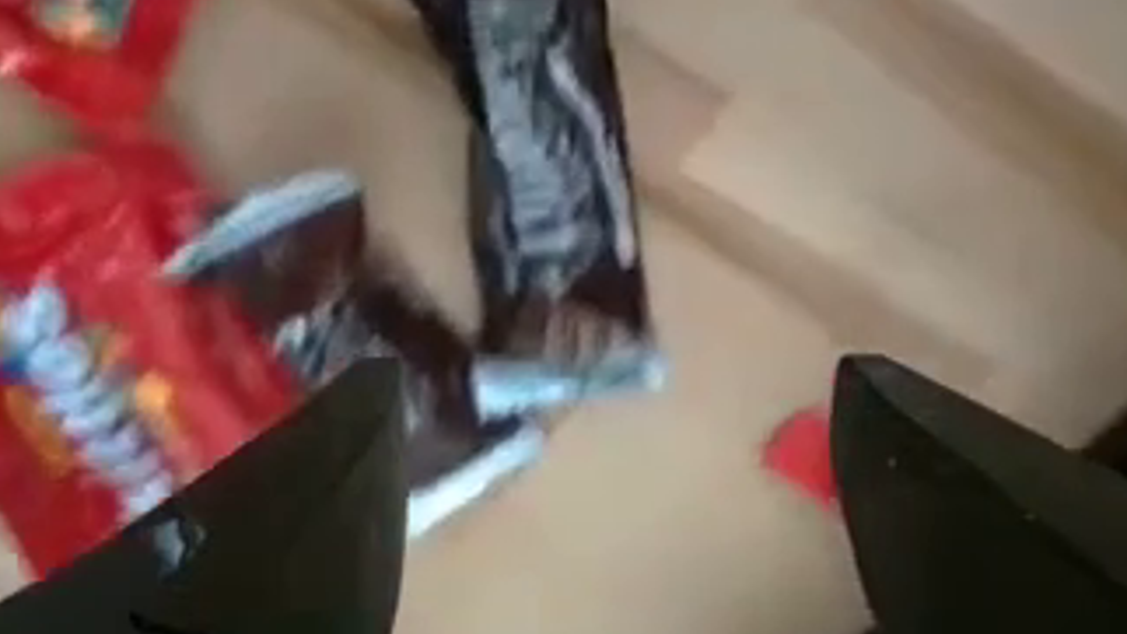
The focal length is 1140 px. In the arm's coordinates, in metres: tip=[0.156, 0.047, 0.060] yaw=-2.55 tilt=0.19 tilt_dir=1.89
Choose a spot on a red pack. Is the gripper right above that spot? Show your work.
Red pack: pixel (78, 373)
Where the gripper would land: (642, 101)
Gap right in the image ≈ -0.091 m
Gap up in the image ≈ -0.045 m
Image right, in the arm's axes = (cos(yaw), sin(yaw)) = (cos(-2.55), sin(-2.55)) = (-0.830, -0.558)
Image up, in the arm's axes = (-sin(yaw), cos(yaw)) = (0.558, -0.830)
Move = gap right × image right + gap up × image up = -0.091 × (-0.830, -0.558) + (-0.045) × (0.558, -0.830) = (0.050, 0.088) m
Target = tip + move = (0.156, 0.047) + (0.050, 0.088) = (0.206, 0.135) m
Length of the move = √(0.050² + 0.088²) = 0.101 m
Lined up (within 0.02 m)? 0.101 ≥ 0.02, so no
